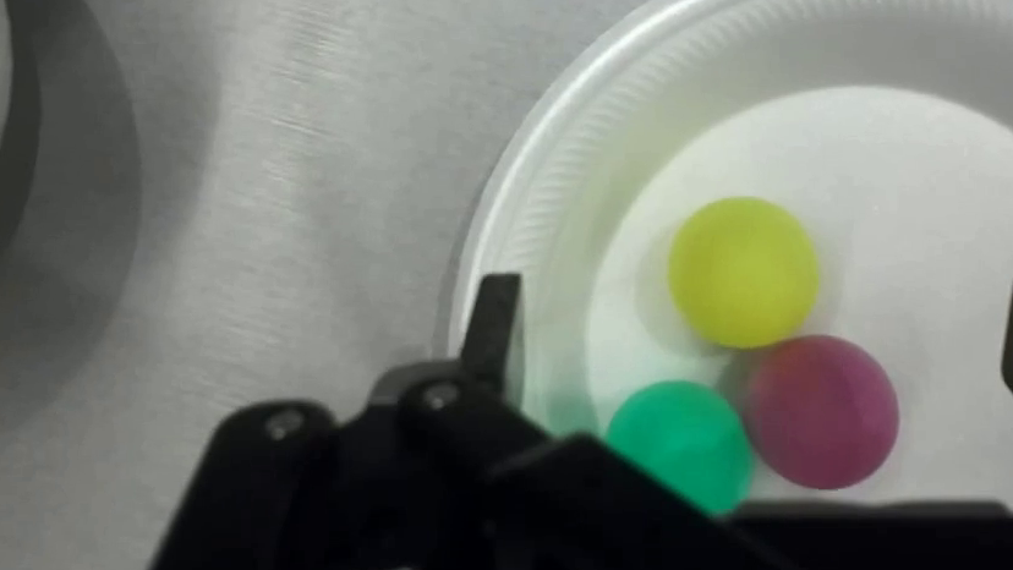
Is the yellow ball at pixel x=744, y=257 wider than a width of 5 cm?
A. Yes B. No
B
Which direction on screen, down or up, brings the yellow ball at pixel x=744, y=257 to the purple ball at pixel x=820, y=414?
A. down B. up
A
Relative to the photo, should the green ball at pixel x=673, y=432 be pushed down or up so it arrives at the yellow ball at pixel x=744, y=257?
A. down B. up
B
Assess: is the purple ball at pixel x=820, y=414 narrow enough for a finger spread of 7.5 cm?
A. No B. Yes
B
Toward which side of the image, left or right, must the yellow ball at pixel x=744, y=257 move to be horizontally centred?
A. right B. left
B
